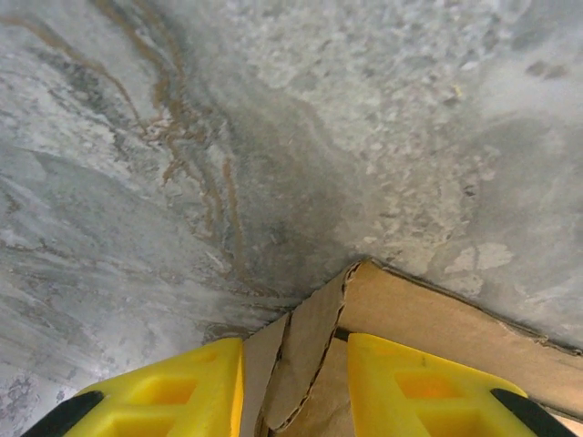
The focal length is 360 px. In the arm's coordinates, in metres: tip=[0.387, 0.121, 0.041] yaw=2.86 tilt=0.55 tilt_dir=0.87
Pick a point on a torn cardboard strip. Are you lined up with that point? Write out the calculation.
Torn cardboard strip: pixel (298, 372)
Where the gripper would land: (315, 270)
Offset right in the image ≈ 0.000 m
Offset up in the image ≈ -0.019 m
Image right, in the arm's axes = (cos(yaw), sin(yaw)) = (cos(2.86), sin(2.86)) = (-0.961, 0.278)
Image up, in the arm's axes = (-sin(yaw), cos(yaw)) = (-0.278, -0.961)
Move = offset right * image right + offset up * image up = 0.000 * (-0.961, 0.278) + (-0.019) * (-0.278, -0.961) = (0.005, 0.018) m
Target = tip + move = (0.387, 0.121) + (0.005, 0.018) = (0.392, 0.139) m
Distance to move = sqrt(0.005^2 + 0.018^2) = 0.019 m
Lined up (within 0.02 m)? 0.019 < 0.02, so yes
